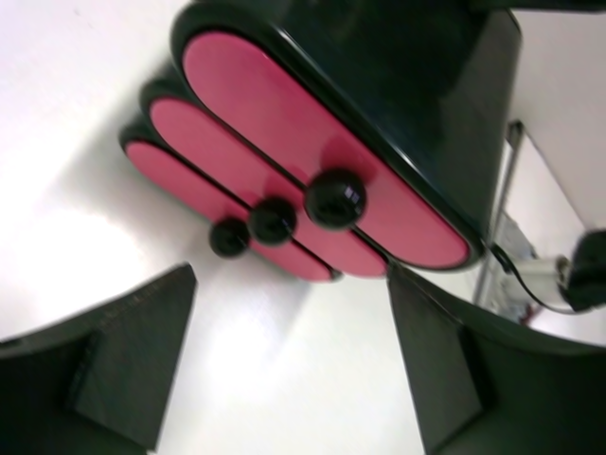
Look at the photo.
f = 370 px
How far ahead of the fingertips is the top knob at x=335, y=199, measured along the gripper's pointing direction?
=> 3.7 cm more.
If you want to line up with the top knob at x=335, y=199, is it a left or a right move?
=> Should be right.
